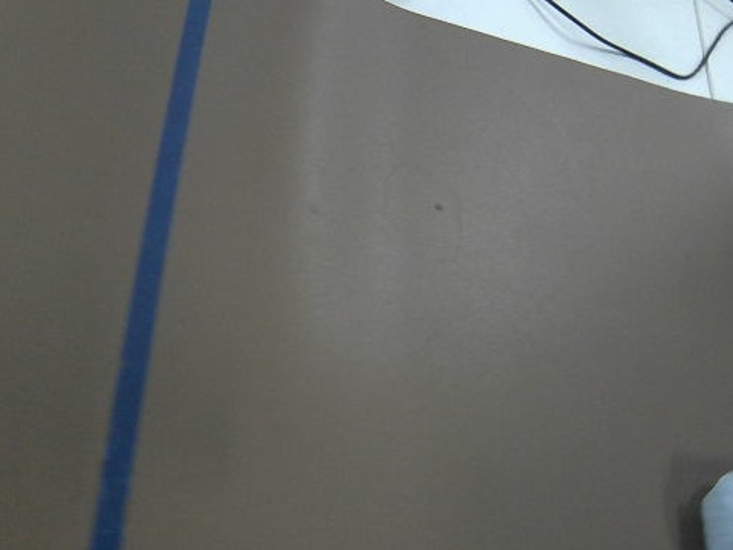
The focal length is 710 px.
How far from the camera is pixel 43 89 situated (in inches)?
11.76

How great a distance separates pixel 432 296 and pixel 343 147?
81mm

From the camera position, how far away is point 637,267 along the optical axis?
0.354m

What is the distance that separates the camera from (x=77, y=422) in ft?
0.818

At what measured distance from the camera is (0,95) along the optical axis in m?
0.292

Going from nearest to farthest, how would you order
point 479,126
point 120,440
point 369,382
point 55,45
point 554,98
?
point 120,440, point 369,382, point 55,45, point 479,126, point 554,98

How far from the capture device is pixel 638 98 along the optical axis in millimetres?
406

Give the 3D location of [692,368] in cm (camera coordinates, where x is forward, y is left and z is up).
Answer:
(33.8, -15.7, -4.5)

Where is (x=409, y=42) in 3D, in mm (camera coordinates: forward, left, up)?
(371, -22, 120)

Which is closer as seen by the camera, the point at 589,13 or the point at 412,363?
the point at 412,363

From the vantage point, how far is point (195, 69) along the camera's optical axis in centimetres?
32.5

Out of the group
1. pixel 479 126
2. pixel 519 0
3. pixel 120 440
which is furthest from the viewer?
pixel 519 0

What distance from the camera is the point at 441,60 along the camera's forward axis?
373 millimetres

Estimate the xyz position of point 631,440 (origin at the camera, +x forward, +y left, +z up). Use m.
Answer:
(0.311, -0.118, -0.074)

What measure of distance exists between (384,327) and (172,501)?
108 mm

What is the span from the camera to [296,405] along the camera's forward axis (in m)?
0.274

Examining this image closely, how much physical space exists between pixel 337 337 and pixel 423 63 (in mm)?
160

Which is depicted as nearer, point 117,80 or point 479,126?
point 117,80

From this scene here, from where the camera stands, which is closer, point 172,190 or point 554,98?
point 172,190

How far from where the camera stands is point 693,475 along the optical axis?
1.025 ft

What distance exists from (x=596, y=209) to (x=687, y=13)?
1.231 feet

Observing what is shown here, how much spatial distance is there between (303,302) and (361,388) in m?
0.043

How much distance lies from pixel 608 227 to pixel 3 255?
27.3 centimetres
